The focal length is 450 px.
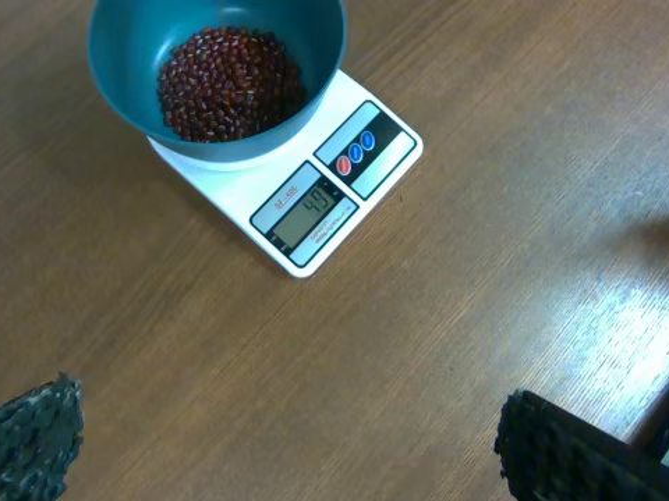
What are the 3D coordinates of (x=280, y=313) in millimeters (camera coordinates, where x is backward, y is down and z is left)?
(-345, 48, 42)

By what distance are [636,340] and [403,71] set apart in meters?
0.29

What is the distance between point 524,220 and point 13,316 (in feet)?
1.35

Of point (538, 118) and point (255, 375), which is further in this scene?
point (538, 118)

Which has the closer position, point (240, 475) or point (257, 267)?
point (240, 475)

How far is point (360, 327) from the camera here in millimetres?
346

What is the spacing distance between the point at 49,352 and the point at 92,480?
0.10 metres

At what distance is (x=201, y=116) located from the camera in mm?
334

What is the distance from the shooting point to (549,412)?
8.7 cm

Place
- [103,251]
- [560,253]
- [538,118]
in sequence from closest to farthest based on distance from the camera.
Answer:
1. [103,251]
2. [560,253]
3. [538,118]

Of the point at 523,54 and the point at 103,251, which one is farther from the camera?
the point at 523,54

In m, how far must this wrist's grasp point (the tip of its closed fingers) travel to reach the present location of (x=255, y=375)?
0.25

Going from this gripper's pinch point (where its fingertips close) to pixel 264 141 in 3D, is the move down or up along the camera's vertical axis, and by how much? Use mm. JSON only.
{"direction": "up", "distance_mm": 103}

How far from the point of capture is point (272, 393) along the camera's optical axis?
0.33 m

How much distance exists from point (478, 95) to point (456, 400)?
25.7 centimetres

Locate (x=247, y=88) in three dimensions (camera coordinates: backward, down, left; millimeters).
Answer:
(-341, -124, 67)

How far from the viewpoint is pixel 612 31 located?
1.414ft

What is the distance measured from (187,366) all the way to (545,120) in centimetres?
35.9

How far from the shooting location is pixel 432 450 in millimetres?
328

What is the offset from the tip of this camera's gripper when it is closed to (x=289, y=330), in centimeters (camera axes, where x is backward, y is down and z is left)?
(-24.7, 2.7, 2.6)

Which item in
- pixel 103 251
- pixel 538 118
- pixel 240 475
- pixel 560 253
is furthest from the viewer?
pixel 538 118

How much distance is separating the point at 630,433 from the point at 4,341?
0.47 metres

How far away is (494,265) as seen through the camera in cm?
36.6

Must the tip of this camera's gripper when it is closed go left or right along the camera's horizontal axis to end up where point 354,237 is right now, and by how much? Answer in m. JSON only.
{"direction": "right", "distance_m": 0.024}

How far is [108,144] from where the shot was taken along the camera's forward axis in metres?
0.37

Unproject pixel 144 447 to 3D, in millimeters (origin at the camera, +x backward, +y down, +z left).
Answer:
(-313, 142, 137)

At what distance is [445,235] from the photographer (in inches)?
14.55
